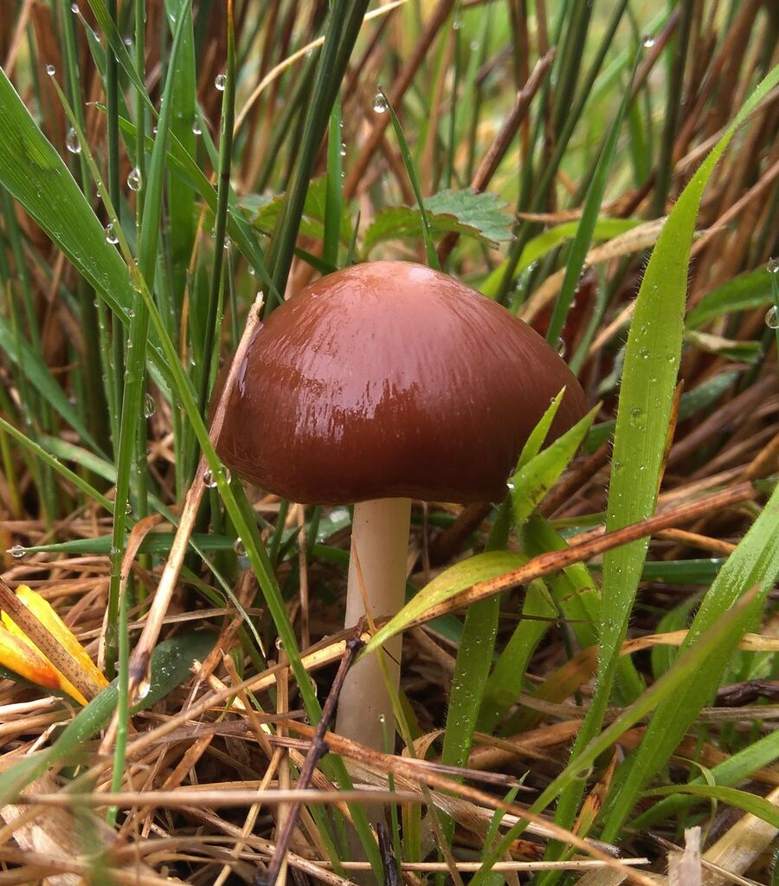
[INFO] width across the white mushroom stem @ column 383, row 601: 0.005 m
[INFO] the mushroom @ column 388, row 424 width: 0.033 m
[INFO] distance camera to the white mushroom stem @ column 383, row 601: 0.144 m
[INFO] distance between the blade of grass with dew @ column 138, row 351 and the mushroom @ column 388, row 424: 0.028 m
[INFO] the blade of grass with dew @ column 138, row 351 or the green grass blade @ column 589, row 220 in front: The blade of grass with dew
